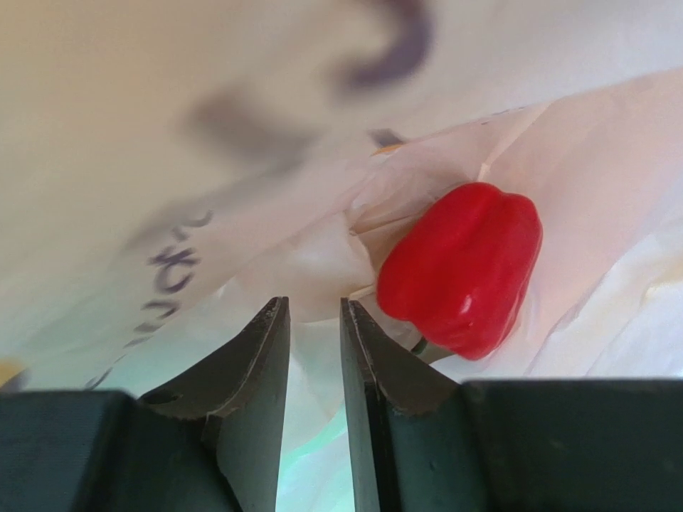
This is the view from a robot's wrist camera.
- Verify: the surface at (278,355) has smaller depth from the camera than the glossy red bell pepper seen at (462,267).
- Yep
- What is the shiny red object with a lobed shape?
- It is a bell pepper.
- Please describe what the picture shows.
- Dark gripper jaws are positioned in front of a shiny red bell pepper resting on pale, crinkled material, with a light sheet bearing dark markings at the upper left.
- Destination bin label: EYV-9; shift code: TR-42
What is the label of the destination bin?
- EYV-9
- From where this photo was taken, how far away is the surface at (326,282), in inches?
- 10.3 inches
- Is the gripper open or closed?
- Partly open
